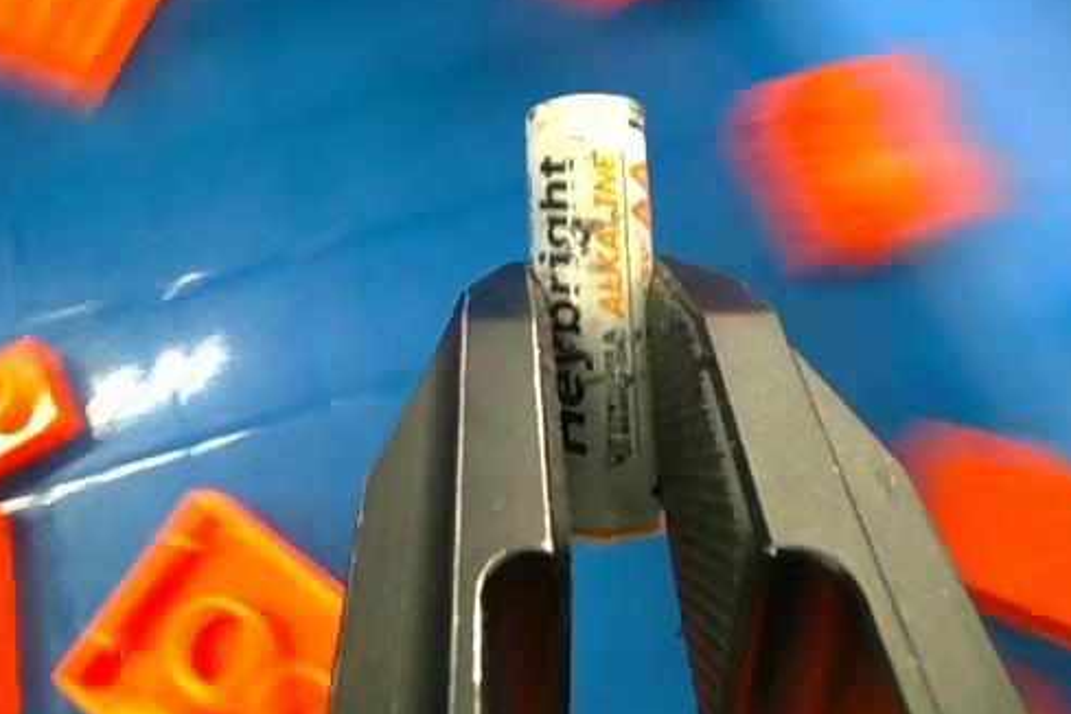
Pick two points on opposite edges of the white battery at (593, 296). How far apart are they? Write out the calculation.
Real size ~ 4.8 cm
Edges: (584, 94), (605, 538)
Size in pixels = sqrt((605 - 584)**2 + (538 - 94)**2) = 444 px
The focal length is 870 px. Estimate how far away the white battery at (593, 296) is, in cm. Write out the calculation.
Distance = focal length * real size / size in pixels = 870 * 4.8 / 444 = 9.4 cm
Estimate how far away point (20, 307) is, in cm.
15.1
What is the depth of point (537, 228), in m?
0.096
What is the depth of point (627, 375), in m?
0.086
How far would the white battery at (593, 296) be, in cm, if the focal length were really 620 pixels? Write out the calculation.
Distance = focal length * real size / size in pixels = 620 * 4.8 / 444 = 6.7 cm
